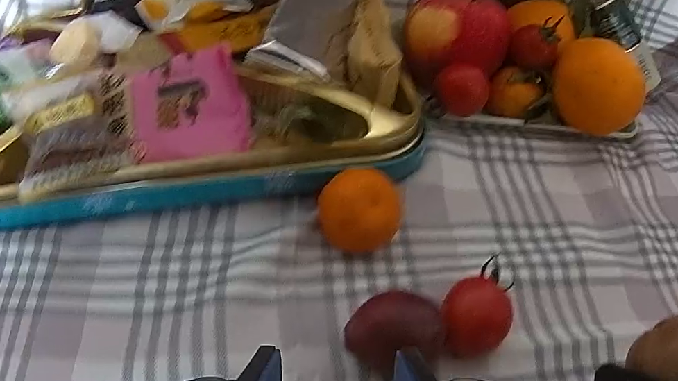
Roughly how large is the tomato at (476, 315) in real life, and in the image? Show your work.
Real span ≈ 3.6 cm
Opposite edges: (471, 277), (483, 354)
Span in the image = √((483 - 471)² + (354 - 277)²) = 78 px
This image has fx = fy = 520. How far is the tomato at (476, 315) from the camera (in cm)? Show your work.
Distance from the camera = focal length · real span / span in the image = 520 · 3.6 / 78 = 24.0 cm
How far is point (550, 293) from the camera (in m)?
0.259
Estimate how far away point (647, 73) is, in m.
0.393
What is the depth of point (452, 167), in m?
0.310
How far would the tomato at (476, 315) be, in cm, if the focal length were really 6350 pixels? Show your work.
Distance from the camera = focal length · real span / span in the image = 6350 · 3.6 / 78 = 293.1 cm
